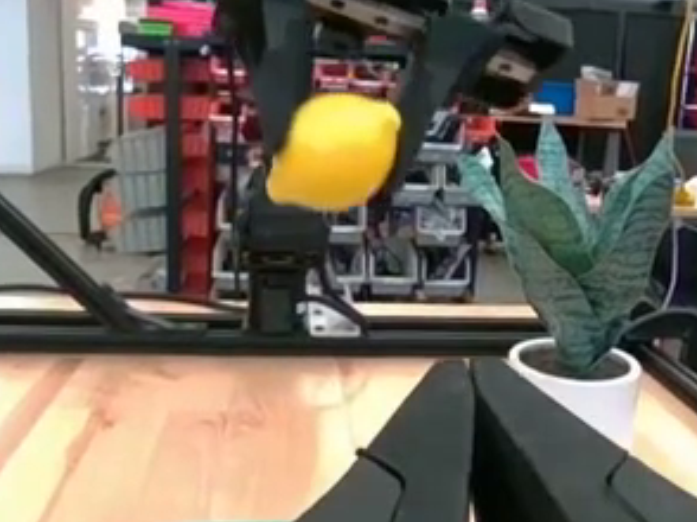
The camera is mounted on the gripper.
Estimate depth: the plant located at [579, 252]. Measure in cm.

49cm, roughly.

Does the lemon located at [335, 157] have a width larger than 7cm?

No.

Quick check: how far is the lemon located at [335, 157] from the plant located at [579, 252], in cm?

Estimated: 26cm.

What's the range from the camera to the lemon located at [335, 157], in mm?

Around 284mm.

